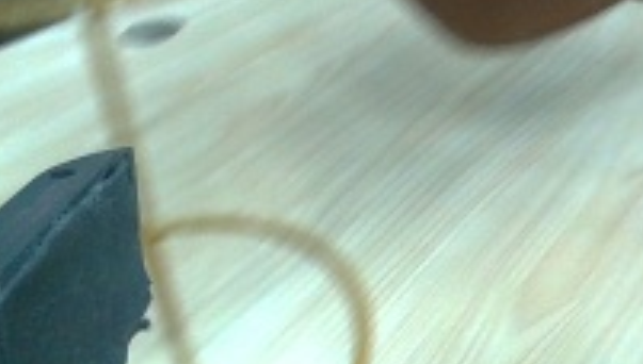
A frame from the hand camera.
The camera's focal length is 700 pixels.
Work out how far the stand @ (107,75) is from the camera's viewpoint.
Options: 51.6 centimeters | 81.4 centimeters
51.6 centimeters
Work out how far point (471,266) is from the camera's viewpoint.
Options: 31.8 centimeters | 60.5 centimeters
31.8 centimeters
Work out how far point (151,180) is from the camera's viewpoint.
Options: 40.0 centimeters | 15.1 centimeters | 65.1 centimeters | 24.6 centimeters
40.0 centimeters
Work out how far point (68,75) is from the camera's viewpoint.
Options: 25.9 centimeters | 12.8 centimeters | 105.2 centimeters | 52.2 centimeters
52.2 centimeters
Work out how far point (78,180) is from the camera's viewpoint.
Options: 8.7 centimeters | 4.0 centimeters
8.7 centimeters
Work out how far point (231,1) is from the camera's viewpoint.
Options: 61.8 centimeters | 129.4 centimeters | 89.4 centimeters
61.8 centimeters
